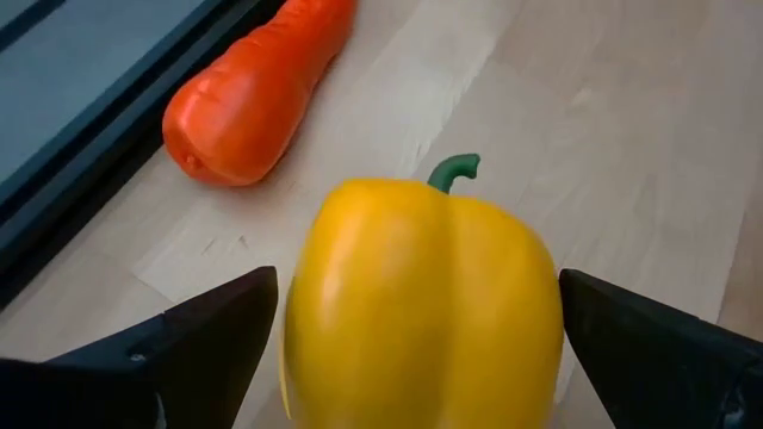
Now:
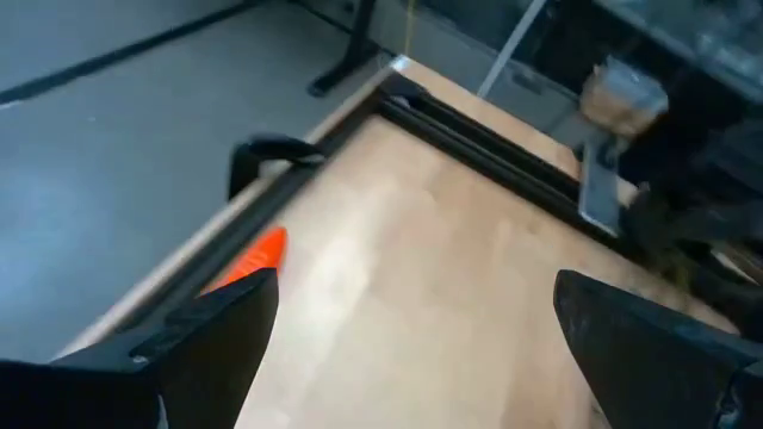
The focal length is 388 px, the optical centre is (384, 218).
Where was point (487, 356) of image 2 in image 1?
[709, 159]
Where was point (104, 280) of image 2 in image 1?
hidden
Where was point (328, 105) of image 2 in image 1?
out of view
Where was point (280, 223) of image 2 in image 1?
out of view
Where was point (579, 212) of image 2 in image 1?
out of view
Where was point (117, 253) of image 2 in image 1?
hidden
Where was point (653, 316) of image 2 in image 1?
on the gripper
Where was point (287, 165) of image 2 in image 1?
out of view
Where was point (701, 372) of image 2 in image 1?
on the gripper
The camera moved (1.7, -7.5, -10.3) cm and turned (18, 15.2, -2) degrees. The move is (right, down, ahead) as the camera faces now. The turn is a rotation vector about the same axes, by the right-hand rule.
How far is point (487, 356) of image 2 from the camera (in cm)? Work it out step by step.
Same point in image 1: (709, 159)
Lens distortion: small
Corrected for the turn = (709, 159) rotated by (-18, -15.2, 2) degrees = (564, 290)
Disparity in x = 564 - 487 = 77 px
Pixels from centre = 564 - 384 = 180 px
Depth = (focal length * move right - pixels from centre * move ahead) / disparity = (388 * 1.7 - 180 * (-10.3)) / 77 = (659.6 - (-1854)) / 77 = 2513.6 / 77 = 32.6 cm
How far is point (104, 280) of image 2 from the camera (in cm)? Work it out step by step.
Same point in image 1: hidden, so can't triangulate
Depth ≈ 102.4 cm
